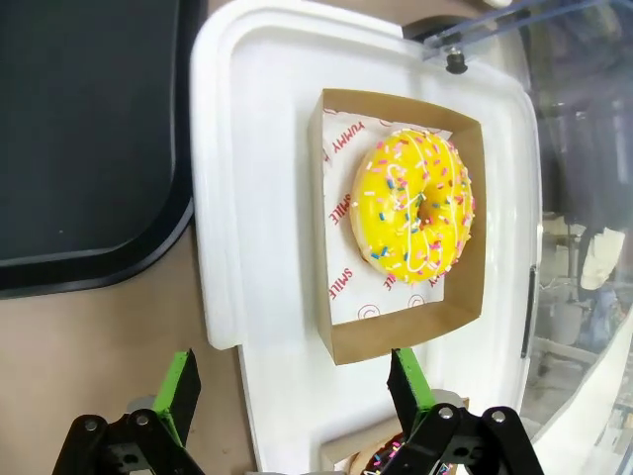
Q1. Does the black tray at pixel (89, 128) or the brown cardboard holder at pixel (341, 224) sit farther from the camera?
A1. Looking at the black tray at pixel (89, 128) and the brown cardboard holder at pixel (341, 224), the one further back is the brown cardboard holder.

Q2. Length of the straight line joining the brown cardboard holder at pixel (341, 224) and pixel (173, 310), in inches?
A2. The estimated distance from pixel (173, 310) to the brown cardboard holder at pixel (341, 224) is 4.2 inches.

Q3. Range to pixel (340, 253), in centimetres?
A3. The range from the camera to pixel (340, 253) is 21.2 centimetres.

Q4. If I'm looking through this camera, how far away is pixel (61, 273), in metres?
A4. The distance between the lens and pixel (61, 273) is 0.138 metres.

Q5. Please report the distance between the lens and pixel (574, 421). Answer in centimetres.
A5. The camera is separated from pixel (574, 421) by 52.3 centimetres.

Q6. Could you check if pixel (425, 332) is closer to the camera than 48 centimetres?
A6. Yes.

